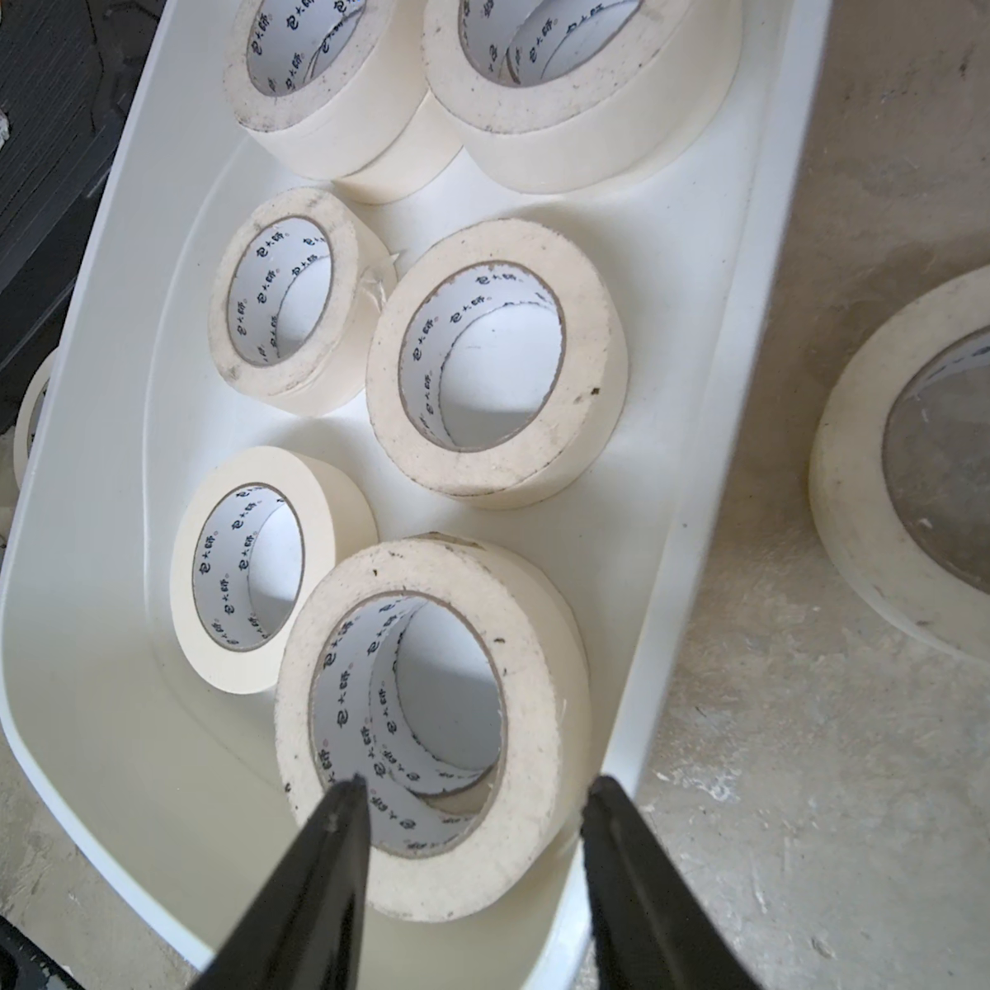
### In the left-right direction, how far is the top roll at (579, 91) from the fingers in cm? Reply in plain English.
About 3.8 cm right, I think.

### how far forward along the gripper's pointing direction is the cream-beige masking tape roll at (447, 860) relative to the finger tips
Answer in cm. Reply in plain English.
The cream-beige masking tape roll at (447, 860) is 4.6 cm ahead.

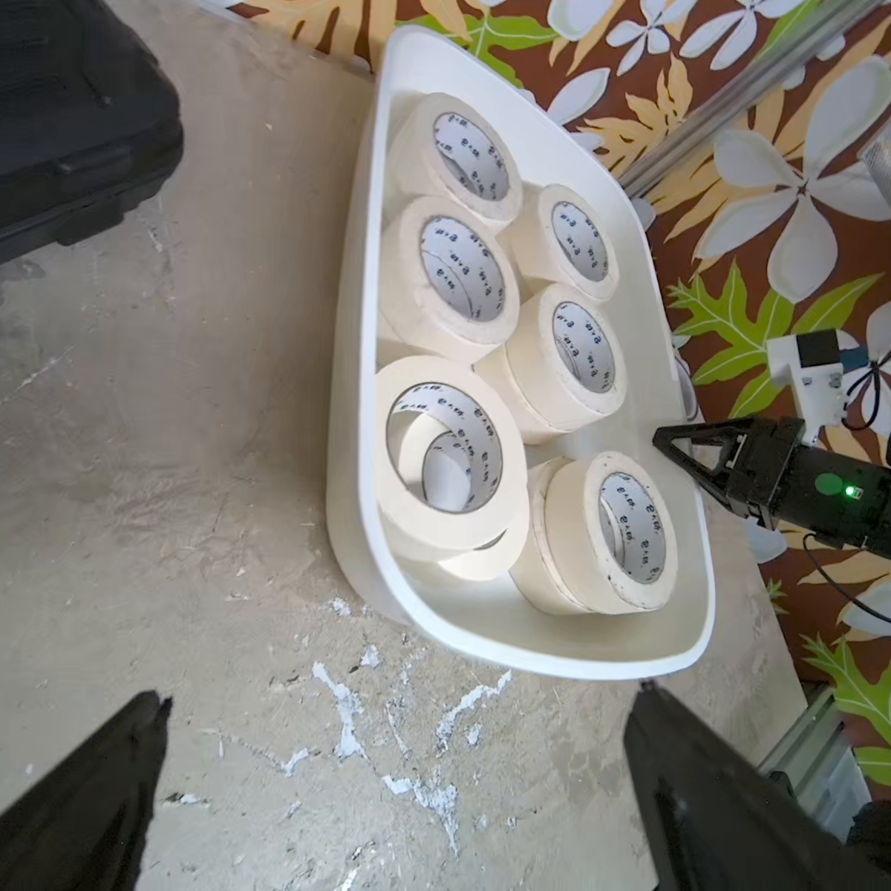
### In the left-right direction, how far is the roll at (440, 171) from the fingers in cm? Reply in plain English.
About 2.4 cm right, I think.

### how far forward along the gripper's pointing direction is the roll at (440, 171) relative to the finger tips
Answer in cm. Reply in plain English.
The roll at (440, 171) is 36.0 cm ahead.

